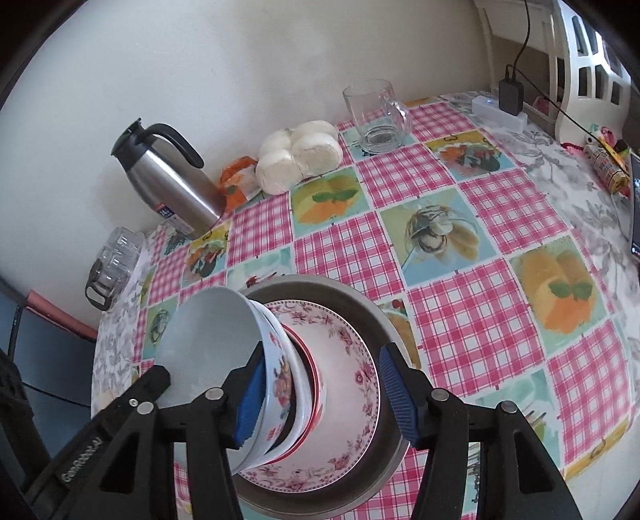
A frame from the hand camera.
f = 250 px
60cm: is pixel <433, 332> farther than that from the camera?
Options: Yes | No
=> No
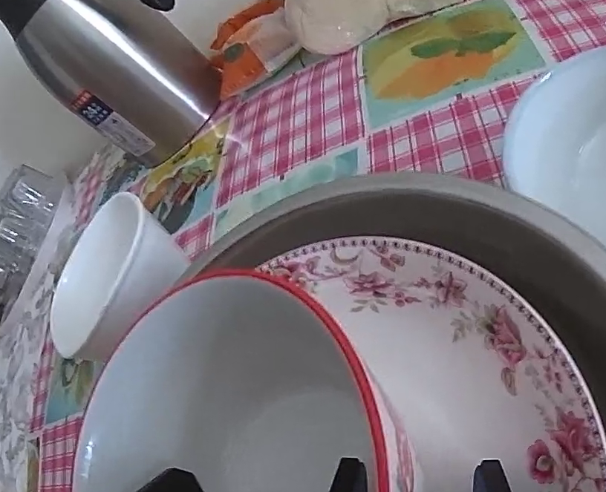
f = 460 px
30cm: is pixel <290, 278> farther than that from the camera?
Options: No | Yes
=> No
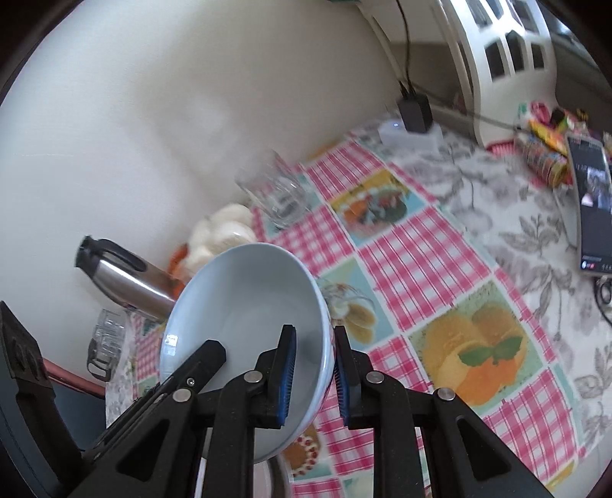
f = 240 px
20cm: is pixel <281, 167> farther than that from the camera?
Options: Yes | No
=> Yes
